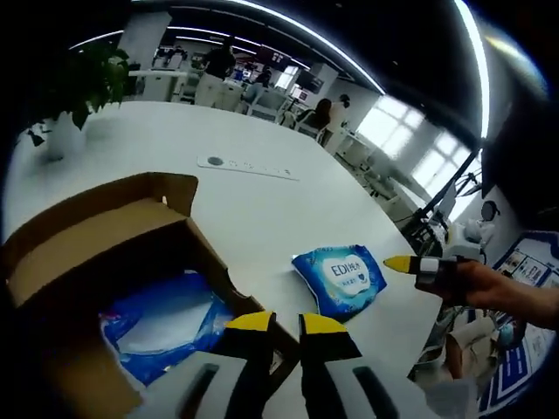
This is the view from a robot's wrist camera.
(1) Is the surface at (335, 251) nearer to the point the photo was taken from than the surface at (228, 99)? True or false?
Solution: True.
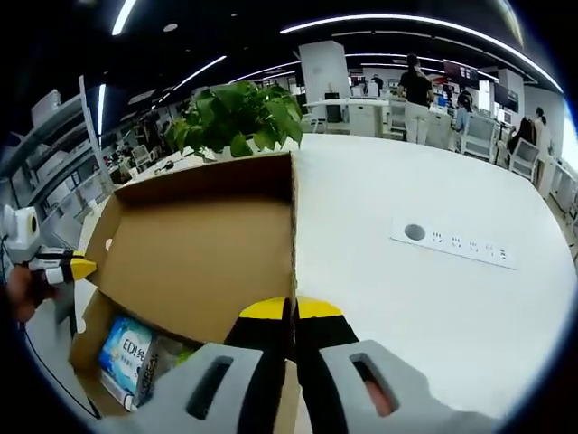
(2) Is the surface at (345, 126) nearer to the point the photo was taken from than the surface at (325, 100)? True or false?
Solution: False.
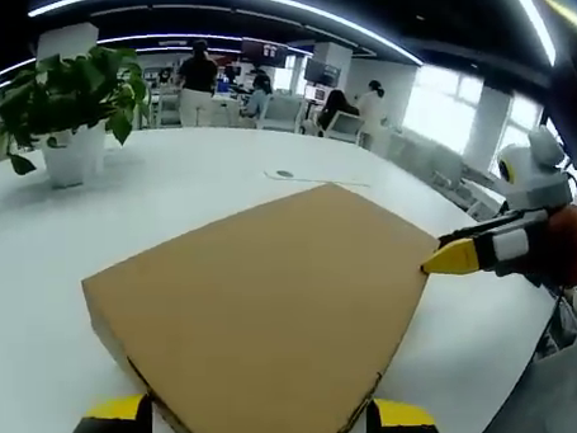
(3) Is the surface at (268, 103) nearer to the point the photo was taken from than the surface at (481, 326)? True or false?
Solution: False.
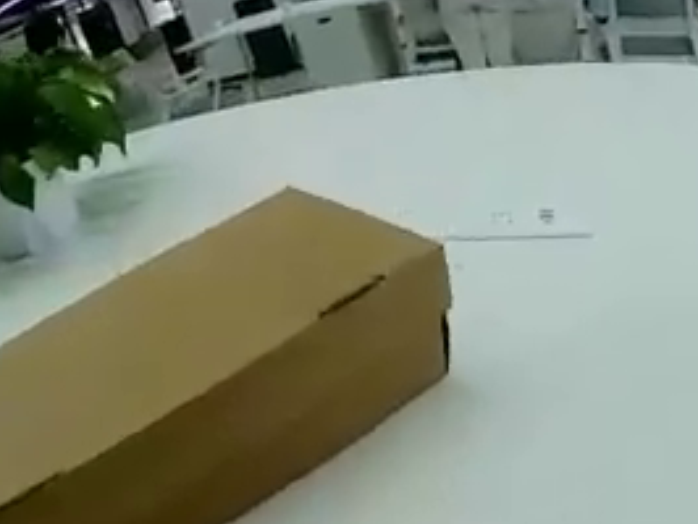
(4) Is the surface at (505, 370) nearer to the point the photo was taken from than the surface at (216, 355)? True or false?
Solution: False.
